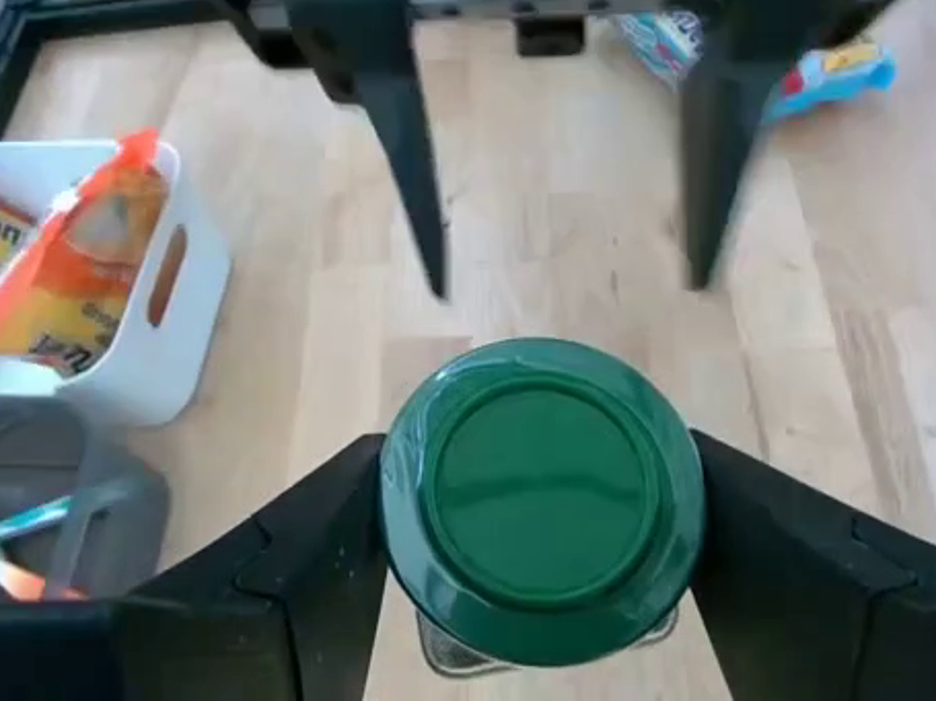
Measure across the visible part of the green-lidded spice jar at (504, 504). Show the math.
Actual size ≈ 4.2 cm
Edges: (383, 514), (703, 490)
Apparent size = sqrt((703 - 383)^2 + (514 - 490)^2) = 321 px
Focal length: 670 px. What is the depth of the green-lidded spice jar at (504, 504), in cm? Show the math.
Distance = focal length * actual size / apparent size = 670 * 4.2 / 321 = 8.8 cm
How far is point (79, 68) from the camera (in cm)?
50.6
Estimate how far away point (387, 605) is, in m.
0.306
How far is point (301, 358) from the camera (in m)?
0.370
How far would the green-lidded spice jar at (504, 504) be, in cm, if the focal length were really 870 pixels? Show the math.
Distance = focal length * actual size / apparent size = 870 * 4.2 / 321 = 11.4 cm
